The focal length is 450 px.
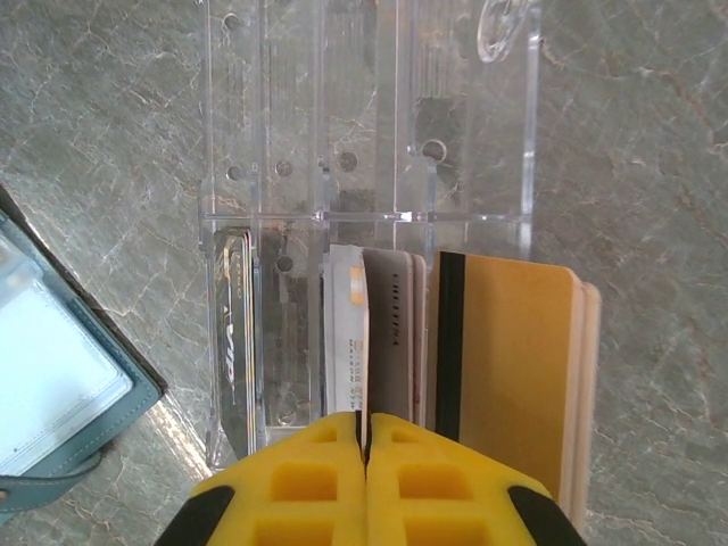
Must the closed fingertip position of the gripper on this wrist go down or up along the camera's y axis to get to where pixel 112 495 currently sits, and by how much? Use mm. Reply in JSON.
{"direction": "down", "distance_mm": 70}

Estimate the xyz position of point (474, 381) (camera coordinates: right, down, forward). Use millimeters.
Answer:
(25, 26, 104)

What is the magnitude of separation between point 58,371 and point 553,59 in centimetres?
25.2

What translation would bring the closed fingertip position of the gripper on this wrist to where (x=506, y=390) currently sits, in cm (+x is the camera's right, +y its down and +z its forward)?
(2.9, -0.9, 0.2)

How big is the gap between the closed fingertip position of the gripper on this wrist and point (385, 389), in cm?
2.0

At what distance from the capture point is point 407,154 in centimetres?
19.2

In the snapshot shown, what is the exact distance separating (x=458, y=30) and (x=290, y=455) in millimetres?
182

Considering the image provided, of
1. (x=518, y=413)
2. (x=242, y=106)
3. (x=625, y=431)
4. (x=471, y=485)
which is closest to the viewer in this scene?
(x=471, y=485)

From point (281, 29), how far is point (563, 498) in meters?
0.191

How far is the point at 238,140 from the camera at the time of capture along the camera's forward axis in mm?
189

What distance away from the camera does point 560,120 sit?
0.193 m

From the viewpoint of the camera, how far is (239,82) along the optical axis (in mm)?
186

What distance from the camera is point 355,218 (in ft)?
0.636

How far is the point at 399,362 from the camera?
0.109 m

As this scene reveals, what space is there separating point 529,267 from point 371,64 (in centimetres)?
13.4

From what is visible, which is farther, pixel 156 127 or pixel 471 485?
pixel 156 127

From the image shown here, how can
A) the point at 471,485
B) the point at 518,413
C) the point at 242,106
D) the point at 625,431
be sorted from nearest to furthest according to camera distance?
the point at 471,485 → the point at 518,413 → the point at 242,106 → the point at 625,431

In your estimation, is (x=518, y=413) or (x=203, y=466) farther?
(x=203, y=466)

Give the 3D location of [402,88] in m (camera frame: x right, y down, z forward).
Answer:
(0.014, -0.077, 0.189)

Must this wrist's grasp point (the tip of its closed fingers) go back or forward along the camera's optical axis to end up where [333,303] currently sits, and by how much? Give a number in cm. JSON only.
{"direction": "forward", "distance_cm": 4.9}

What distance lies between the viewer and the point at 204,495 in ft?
0.202

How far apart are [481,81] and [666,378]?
0.530 ft

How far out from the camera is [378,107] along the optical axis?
189 mm

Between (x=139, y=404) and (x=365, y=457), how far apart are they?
0.532ft

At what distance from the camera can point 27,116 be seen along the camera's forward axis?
7.32 inches

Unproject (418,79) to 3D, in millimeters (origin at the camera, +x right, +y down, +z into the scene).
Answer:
(21, -81, 189)

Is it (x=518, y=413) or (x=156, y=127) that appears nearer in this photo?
(x=518, y=413)
